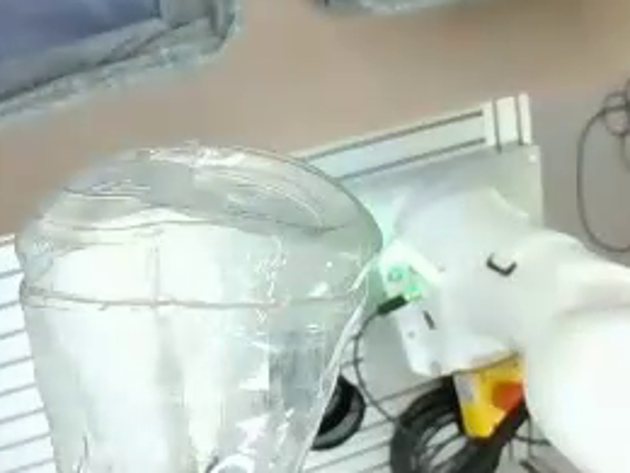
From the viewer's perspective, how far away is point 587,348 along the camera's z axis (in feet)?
2.053

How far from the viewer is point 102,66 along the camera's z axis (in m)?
0.567

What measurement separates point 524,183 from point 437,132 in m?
0.125

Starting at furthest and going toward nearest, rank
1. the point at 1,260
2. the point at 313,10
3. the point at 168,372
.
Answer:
the point at 1,260, the point at 313,10, the point at 168,372

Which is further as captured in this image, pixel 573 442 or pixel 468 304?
pixel 468 304

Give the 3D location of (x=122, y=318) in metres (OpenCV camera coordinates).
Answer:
(-0.026, 0.011, 0.117)

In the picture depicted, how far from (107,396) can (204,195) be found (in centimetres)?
3.3

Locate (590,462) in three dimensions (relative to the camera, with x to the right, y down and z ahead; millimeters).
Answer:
(203, 157, 603)

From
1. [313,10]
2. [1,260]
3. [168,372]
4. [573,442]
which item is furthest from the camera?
[1,260]

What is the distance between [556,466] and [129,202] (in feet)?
3.574

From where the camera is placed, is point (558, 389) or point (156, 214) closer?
point (156, 214)

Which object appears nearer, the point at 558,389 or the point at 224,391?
the point at 224,391

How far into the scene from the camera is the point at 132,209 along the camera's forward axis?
0.407ft

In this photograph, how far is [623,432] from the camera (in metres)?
0.586

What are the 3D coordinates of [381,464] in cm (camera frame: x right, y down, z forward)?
(8.5, 26.9, 103.1)

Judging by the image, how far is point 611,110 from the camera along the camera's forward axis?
1960mm

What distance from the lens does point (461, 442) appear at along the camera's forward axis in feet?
3.388

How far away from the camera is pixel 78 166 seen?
63.2 centimetres

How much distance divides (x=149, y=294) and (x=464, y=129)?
839 mm

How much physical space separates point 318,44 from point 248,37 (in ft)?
0.191

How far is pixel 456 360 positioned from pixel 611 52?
35.4 centimetres

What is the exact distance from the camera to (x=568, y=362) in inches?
24.61

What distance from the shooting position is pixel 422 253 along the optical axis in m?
0.882
